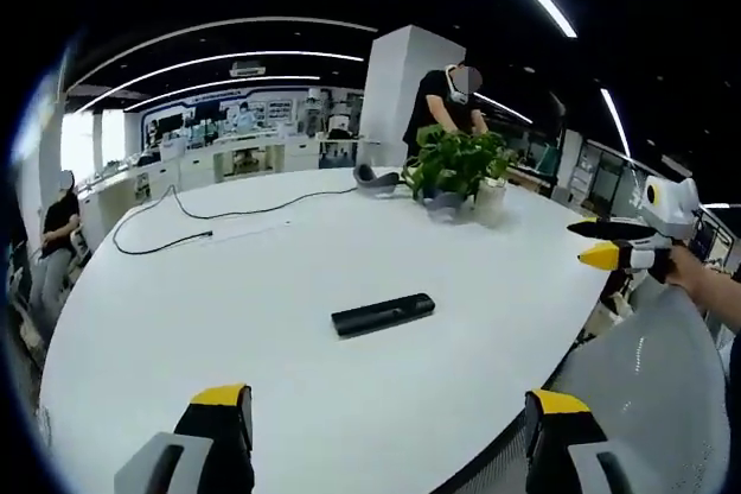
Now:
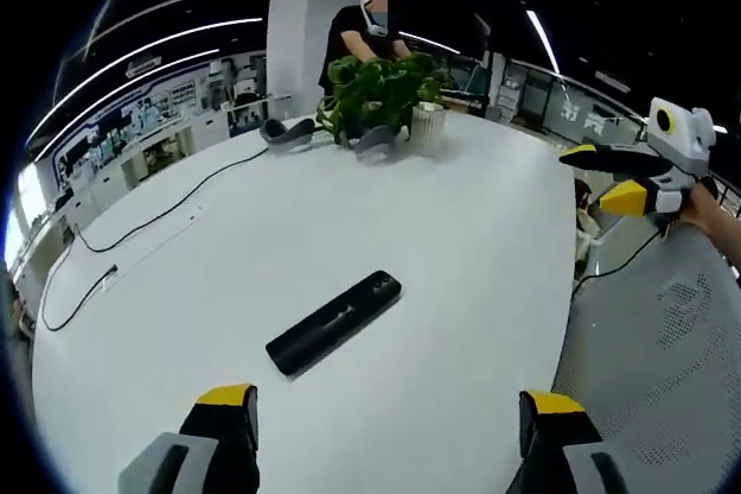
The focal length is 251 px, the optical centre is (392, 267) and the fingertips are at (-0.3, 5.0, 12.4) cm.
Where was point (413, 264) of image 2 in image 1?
[449, 295]
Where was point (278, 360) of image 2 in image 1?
[336, 325]
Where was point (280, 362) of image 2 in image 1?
[338, 327]
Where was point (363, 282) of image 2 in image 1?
[409, 297]
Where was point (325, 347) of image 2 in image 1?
[374, 326]
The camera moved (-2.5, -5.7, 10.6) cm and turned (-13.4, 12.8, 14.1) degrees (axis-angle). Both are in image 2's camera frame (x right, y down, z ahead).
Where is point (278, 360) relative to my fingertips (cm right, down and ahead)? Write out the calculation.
Match in image 1: (336, 325)
Lens distortion: too large to triangulate
Depth ≈ 19.3 cm
Right of the camera ≈ -10.0 cm
Down from the camera ≈ 8.1 cm
Offset = (right, down, depth) − fingertips = (-10.0, 8.1, 19.3) − (-0.3, 5.0, 12.4) = (-9.7, 3.1, 6.9) cm
Between the fingers? no
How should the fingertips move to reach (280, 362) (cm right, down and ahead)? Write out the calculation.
Match in image 1: (338, 327)
Lens distortion: too large to triangulate
Depth ≈ 19.2 cm
Right of the camera ≈ -9.8 cm
Down from the camera ≈ 8.3 cm
Offset = (right, down, depth) − fingertips = (-9.8, 8.3, 19.2) − (-0.3, 5.0, 12.4) = (-9.5, 3.3, 6.8) cm
Between the fingers? no
